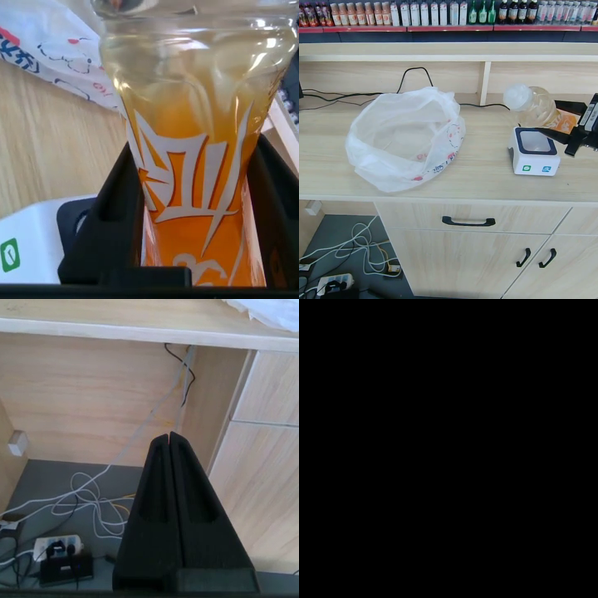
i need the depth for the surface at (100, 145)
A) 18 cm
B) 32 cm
B) 32 cm
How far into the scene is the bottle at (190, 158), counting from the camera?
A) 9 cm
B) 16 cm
A) 9 cm
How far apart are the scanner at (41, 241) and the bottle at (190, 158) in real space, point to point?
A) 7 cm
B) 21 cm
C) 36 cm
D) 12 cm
D) 12 cm
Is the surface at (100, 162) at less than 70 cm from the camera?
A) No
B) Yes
B) Yes
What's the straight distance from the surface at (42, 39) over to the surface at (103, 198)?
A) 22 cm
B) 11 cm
A) 22 cm
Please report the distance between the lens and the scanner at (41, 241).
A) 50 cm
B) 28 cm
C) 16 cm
C) 16 cm
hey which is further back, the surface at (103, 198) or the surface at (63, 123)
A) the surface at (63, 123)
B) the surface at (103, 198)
A) the surface at (63, 123)
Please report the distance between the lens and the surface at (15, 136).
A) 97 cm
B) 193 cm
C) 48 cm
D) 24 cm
D) 24 cm
